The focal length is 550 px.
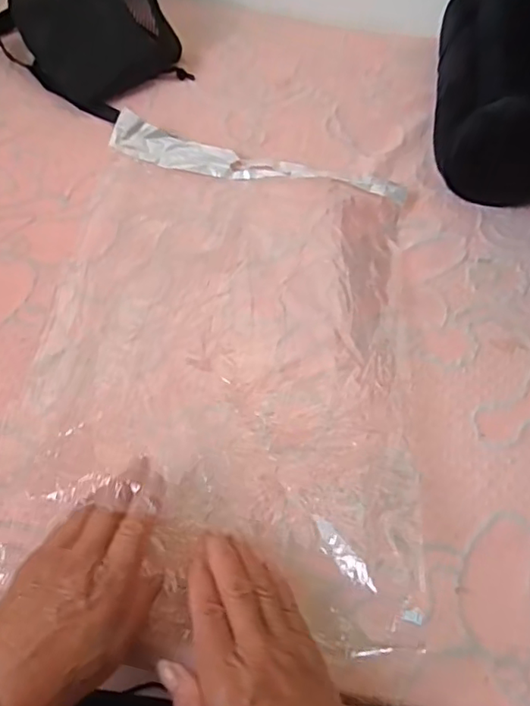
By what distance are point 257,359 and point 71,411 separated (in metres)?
0.149

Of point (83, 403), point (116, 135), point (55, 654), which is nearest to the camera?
point (55, 654)

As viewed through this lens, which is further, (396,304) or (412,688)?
(396,304)

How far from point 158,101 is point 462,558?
56.7 centimetres

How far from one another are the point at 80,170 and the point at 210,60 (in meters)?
0.253

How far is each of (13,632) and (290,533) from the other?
0.184 meters

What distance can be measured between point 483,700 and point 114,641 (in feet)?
0.769

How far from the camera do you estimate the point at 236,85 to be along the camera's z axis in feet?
2.286

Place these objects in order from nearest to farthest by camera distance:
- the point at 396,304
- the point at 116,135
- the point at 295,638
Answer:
the point at 295,638
the point at 396,304
the point at 116,135

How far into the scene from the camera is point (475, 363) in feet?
1.641

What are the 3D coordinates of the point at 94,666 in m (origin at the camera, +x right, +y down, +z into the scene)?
(-0.092, 0.169, 0.269)

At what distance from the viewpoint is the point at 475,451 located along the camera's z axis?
0.447 meters

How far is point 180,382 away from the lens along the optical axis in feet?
1.406

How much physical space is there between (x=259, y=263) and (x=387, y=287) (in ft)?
0.386

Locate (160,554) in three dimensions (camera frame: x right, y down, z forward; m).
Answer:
(-0.072, 0.139, 0.357)

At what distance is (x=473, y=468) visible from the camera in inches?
17.21

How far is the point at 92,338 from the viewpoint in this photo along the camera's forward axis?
0.438m

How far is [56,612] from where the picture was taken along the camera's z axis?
270 millimetres

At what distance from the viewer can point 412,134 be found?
0.678m

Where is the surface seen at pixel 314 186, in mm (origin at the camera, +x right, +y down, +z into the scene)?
(44, -157, 575)

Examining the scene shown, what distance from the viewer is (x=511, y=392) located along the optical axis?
0.486 meters

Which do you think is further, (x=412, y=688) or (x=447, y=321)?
(x=447, y=321)
